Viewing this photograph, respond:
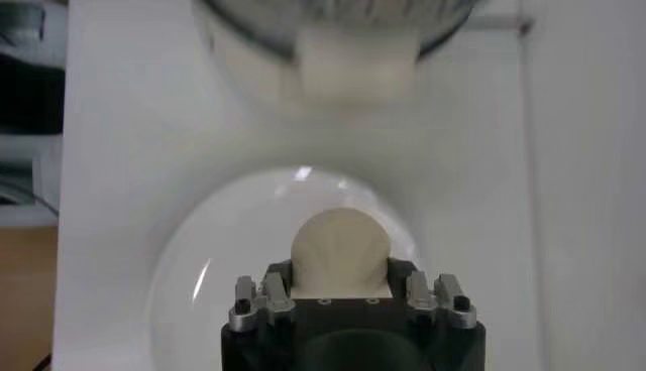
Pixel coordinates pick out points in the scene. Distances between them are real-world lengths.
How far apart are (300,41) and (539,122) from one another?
41.4cm

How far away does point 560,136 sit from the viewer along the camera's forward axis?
475 mm

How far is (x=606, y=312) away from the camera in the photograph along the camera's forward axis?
1.526 feet

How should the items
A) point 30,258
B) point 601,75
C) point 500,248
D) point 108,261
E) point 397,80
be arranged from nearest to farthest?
point 397,80
point 108,261
point 500,248
point 601,75
point 30,258

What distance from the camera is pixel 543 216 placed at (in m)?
0.464

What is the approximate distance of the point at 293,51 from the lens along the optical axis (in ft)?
0.802

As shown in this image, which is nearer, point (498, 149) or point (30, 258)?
point (498, 149)

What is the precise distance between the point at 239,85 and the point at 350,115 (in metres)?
0.141

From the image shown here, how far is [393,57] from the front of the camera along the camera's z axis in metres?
0.225

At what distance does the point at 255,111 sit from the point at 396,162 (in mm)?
188

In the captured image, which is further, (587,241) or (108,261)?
(587,241)

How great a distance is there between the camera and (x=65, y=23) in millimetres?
849

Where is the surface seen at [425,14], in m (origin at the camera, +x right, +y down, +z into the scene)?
(0.065, -0.116, 0.215)

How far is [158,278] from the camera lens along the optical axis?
34.9 centimetres

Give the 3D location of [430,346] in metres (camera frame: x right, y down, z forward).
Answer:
(0.043, 0.063, 0.135)

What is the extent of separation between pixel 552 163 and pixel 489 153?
0.322 feet

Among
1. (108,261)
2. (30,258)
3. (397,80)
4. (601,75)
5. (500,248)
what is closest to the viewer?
(397,80)

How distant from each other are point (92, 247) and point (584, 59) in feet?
2.313

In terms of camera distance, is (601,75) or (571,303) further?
(601,75)

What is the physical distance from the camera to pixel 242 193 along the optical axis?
372 mm

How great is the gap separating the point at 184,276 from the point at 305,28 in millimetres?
284

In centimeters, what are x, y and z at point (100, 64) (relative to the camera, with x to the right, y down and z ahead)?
(-25.5, -14.5, 37.3)

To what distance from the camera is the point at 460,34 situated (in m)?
0.465
